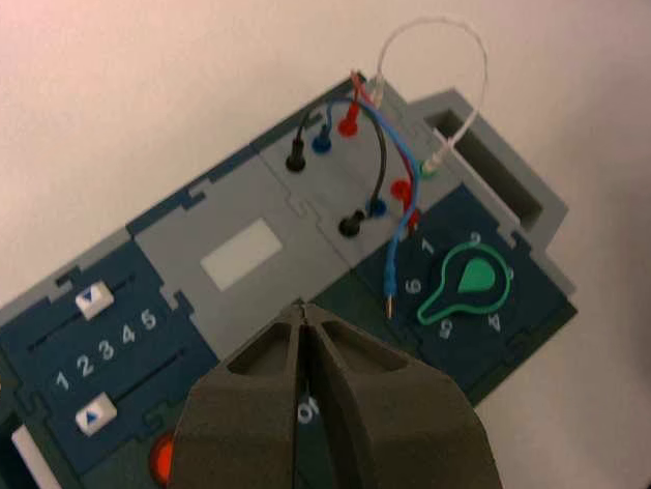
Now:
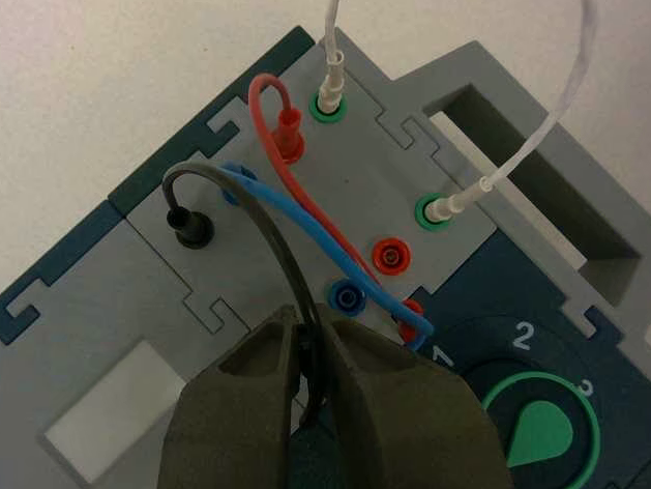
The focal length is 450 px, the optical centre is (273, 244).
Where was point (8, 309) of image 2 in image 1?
[190, 192]
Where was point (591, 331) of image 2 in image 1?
[513, 244]
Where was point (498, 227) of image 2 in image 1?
[461, 182]
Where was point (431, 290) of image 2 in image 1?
[423, 211]
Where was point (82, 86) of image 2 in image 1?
[212, 103]
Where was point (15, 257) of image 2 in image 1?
[156, 199]
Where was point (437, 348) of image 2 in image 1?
[425, 240]
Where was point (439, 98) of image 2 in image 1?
[433, 115]
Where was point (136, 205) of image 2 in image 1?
[265, 148]
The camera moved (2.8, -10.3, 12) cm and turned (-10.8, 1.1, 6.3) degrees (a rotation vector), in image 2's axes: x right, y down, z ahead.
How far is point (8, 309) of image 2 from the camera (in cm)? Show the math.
In image 1: (190, 192)
Lens distortion: small
Without the rotation = (190, 192) rotated by (10.8, -1.1, -6.3) degrees = (167, 113)
Shift in y = 113 - 309 = -196 px
Pixels from centre = 113 - 244 = -131 px
Depth = (focal length · move down - pixels from centre · move ahead) / shift = (450 · (-10.3) - (-131) · 12) / (-196) = (-4635 - (-1572)) / (-196) = -3063 / (-196) = 15.6 cm
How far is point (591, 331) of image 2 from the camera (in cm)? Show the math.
In image 1: (513, 244)
Lens distortion: small
Without the rotation = (513, 244) rotated by (10.8, -1.1, -6.3) degrees = (501, 132)
Shift in y = 132 - 331 = -199 px
Pixels from centre = 132 - 244 = -112 px
Depth = (focal length · move down - pixels from centre · move ahead) / shift = (450 · (-10.3) - (-112) · 12) / (-199) = (-4635 - (-1344)) / (-199) = -3291 / (-199) = 16.5 cm
